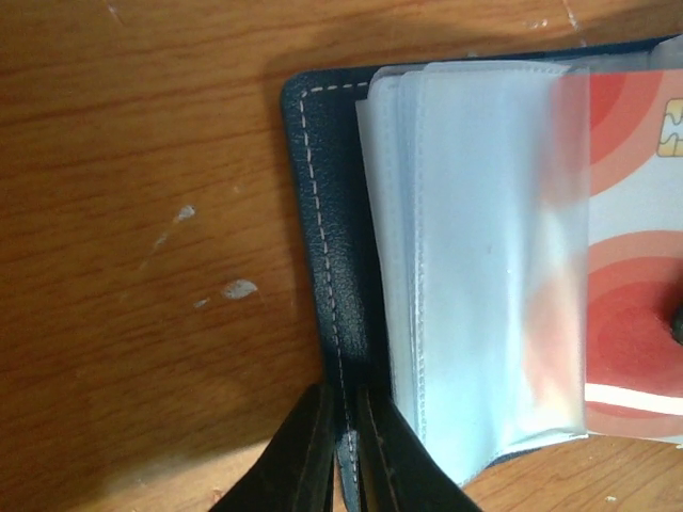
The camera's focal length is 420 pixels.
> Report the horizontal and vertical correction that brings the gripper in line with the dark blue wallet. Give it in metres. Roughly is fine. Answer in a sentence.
Go 0.01 m to the left and 0.07 m up.
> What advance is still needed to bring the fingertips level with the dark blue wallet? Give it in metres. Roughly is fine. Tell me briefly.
Around 0.01 m forward.
